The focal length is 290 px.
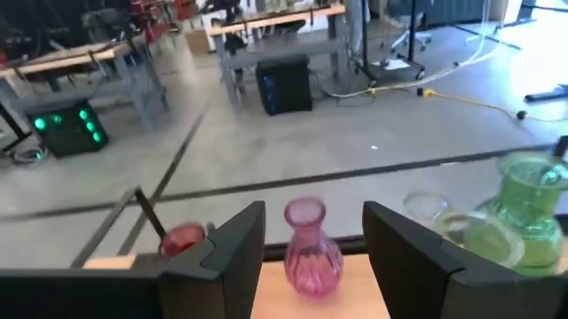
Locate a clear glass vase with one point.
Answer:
(426,208)

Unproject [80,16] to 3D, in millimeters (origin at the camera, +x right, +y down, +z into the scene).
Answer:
(-1952, -1382, 2687)

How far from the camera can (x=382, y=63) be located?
308.1cm

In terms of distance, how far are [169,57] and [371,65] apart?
3.129 meters

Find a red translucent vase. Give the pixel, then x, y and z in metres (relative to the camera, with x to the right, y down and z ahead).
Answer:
(185,238), at (-0.093, 0.070, 0.262)

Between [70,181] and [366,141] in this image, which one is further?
[70,181]

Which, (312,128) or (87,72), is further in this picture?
(87,72)

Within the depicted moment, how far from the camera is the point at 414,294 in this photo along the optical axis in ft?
0.233

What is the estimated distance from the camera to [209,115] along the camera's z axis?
3.047 metres

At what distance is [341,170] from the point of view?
188.8cm

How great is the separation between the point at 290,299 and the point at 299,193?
1472 millimetres

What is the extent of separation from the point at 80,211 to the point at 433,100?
2912 mm

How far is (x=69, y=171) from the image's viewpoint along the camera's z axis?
2.563 m

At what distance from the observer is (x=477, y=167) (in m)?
1.687

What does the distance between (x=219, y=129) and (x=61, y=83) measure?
5.748ft

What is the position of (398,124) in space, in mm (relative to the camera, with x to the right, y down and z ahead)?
(875, -295, 2235)

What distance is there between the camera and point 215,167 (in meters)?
2.199

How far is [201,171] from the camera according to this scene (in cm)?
218.6

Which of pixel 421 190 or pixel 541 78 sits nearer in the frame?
pixel 421 190
